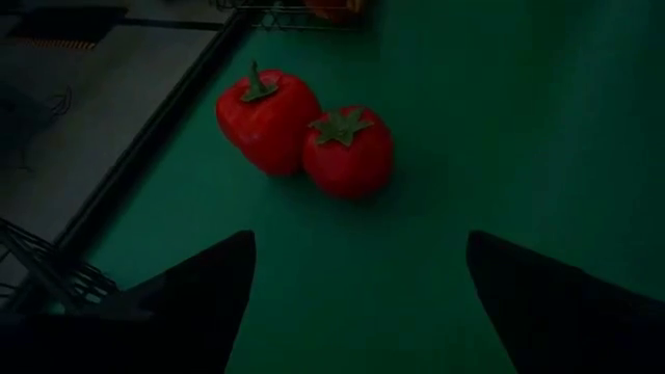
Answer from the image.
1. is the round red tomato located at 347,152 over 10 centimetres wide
no
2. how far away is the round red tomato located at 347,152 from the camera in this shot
21.8 centimetres
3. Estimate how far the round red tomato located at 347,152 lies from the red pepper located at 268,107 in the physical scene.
6.8 centimetres
